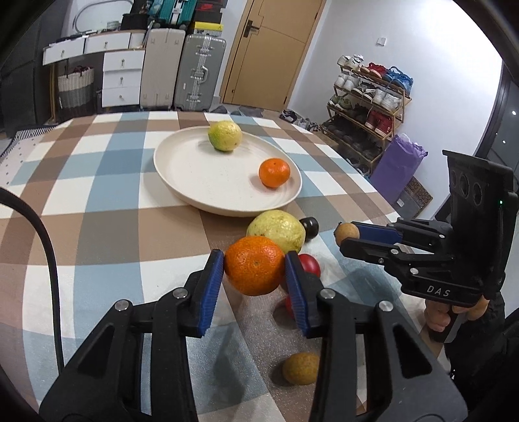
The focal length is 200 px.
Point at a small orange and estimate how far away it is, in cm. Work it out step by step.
Location: (274, 173)
Edge pixels: (260, 180), (288, 163)
Size in pixels = √((288 - 260)² + (180 - 163)²) = 33 px
True size ≈ 4.9 cm
Depth = focal length × true size / size in pixels = 200 × 4.9 / 33 = 29.7 cm
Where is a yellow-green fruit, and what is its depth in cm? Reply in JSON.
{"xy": [224, 135], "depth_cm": 31.6}
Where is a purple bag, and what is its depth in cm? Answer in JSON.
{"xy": [397, 169], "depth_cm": 125.2}
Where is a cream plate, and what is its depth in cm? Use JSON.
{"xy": [195, 182], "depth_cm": 26.7}
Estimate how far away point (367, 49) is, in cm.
141.6
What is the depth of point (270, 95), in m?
2.464
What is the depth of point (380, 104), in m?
1.243
